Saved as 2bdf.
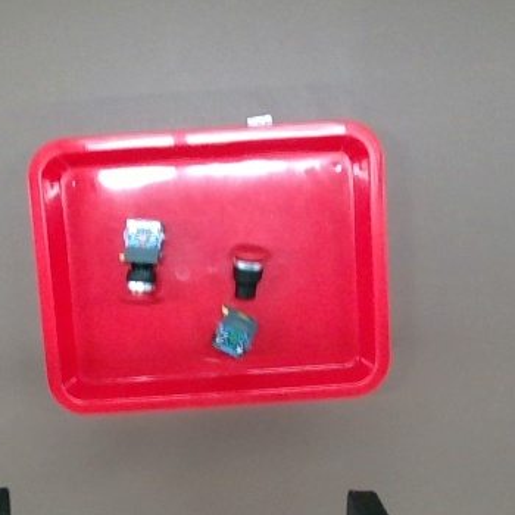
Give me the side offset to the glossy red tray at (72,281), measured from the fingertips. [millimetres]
left 134 mm
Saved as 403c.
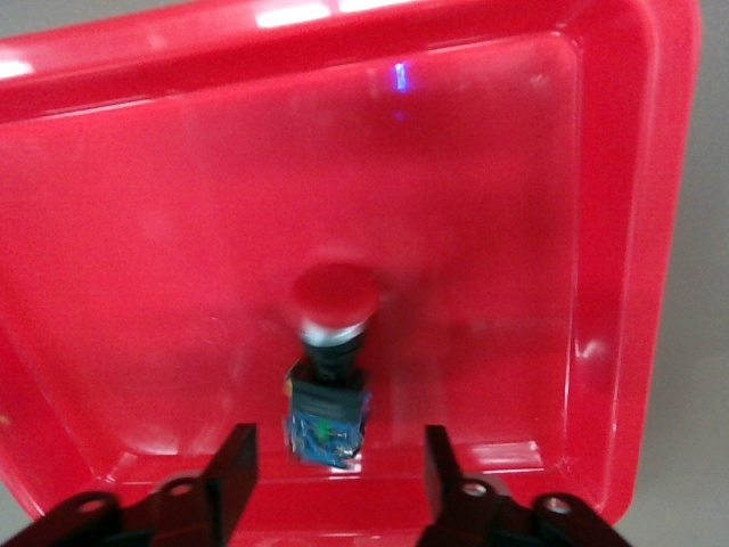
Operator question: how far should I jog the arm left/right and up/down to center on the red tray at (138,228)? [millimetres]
left 96 mm; up 82 mm
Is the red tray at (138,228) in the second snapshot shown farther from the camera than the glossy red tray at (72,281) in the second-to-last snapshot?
nope
